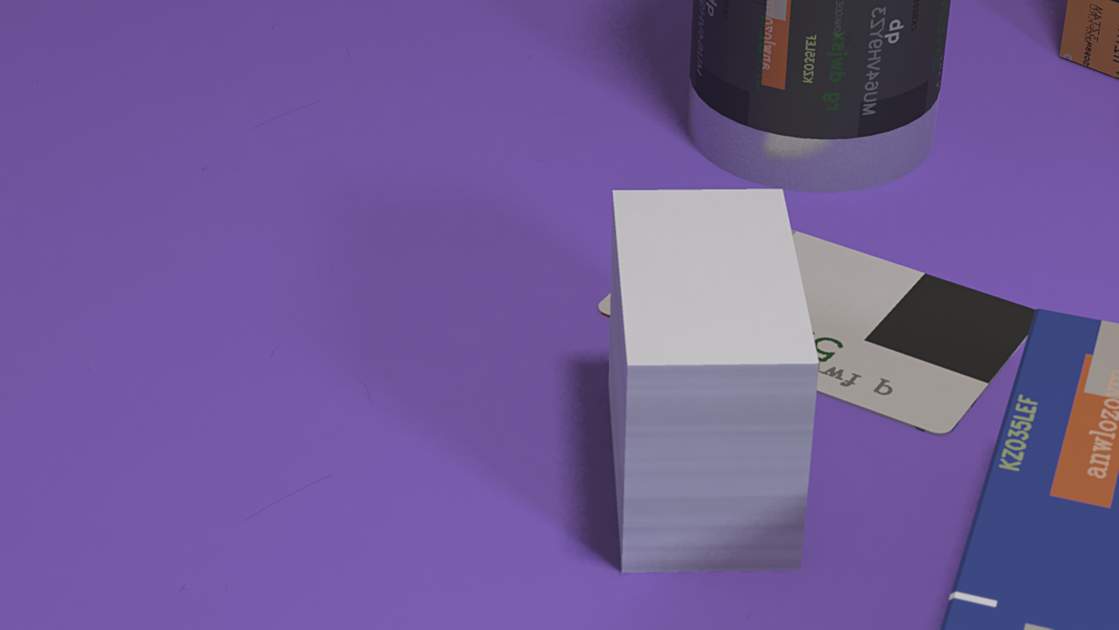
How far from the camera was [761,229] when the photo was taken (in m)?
0.423

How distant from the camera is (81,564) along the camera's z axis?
414mm

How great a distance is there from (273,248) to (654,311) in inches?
5.41

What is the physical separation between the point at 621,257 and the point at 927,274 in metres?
0.110

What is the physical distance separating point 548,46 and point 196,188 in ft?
0.374

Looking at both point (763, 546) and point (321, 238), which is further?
point (321, 238)

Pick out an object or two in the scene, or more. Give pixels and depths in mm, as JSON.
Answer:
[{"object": "block", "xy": [709, 381], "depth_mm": 388}]

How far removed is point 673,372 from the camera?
1.268ft

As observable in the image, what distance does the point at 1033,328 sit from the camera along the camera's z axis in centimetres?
41.3

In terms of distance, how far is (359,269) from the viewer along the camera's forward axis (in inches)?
19.67

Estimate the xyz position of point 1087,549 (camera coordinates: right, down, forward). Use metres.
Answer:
(0.088, 0.039, 0.360)

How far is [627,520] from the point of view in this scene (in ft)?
1.331

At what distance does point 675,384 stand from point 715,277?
0.099 feet

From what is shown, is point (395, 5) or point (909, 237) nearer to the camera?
point (909, 237)

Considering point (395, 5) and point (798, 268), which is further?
point (395, 5)

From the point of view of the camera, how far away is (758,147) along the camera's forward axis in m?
0.526

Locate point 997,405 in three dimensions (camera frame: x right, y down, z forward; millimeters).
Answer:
(93, 19, 457)

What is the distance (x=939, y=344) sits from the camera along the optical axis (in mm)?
474
